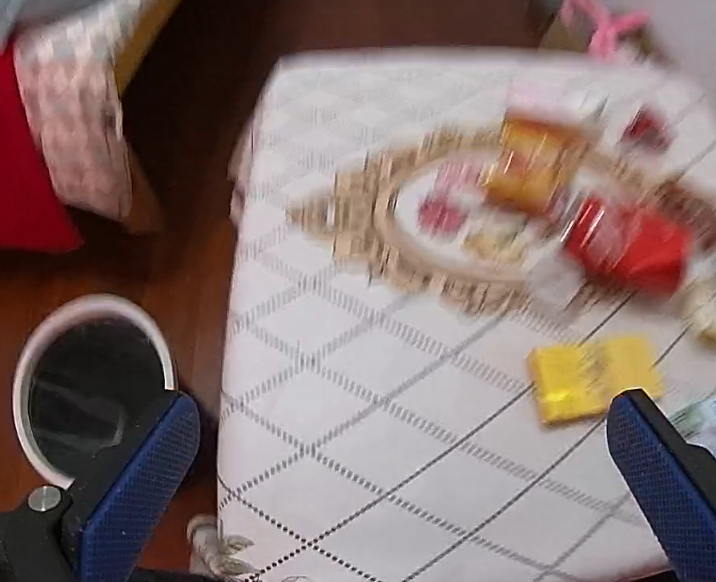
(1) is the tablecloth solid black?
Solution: no, it's mostly white
(2) Relative to the small beige scrap located at (x=708, y=327), how far back does the white-rimmed bin located at (x=95, y=379) sit? Measure in cm. No need to be exact.
Solution: 32
(3) Is the orange snack wrapper located at (x=532, y=163) or the yellow packet located at (x=596, y=367) the nearer one?
Solution: yellow packet
(4) what is distance of the table located at (x=368, y=451) to the camera
Measure in cm. No need to be exact.
Solution: 33
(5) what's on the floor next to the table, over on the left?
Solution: a bin with a dark inside
(6) What's the as-the-crow-flies distance from the orange snack wrapper located at (x=532, y=163) to the red crumpled bag located at (x=628, y=247)? Measure in cm. No need to be exact.
Solution: 13
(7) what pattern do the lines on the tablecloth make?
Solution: a diamond criss-cross
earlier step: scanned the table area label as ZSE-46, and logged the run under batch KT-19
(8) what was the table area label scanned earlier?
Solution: the table area label was ZSE-46.
